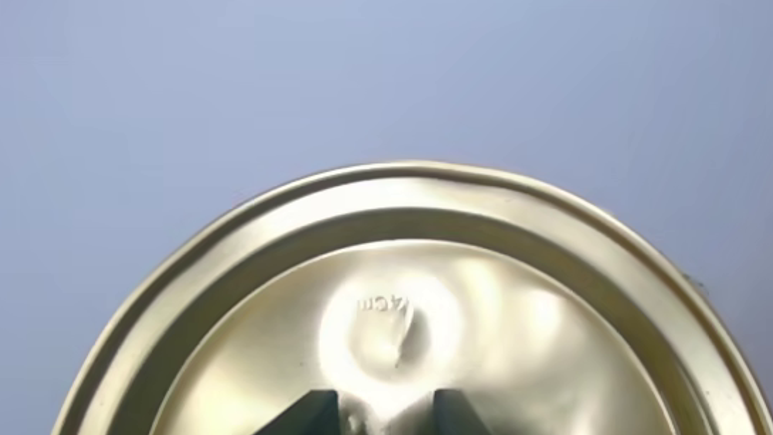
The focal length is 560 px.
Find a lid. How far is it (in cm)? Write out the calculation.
Pixel: (384, 283)
Opposite edges: (104, 334), (768, 411)
Apparent span = √((768 - 104)² + (411 - 334)²) = 668 px
Real span ≈ 15.9 cm
Depth = focal length × real span / apparent span = 560 × 15.9 / 668 = 13.3 cm
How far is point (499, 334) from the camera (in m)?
0.141
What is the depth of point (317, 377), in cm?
13.9
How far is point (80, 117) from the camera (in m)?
0.306
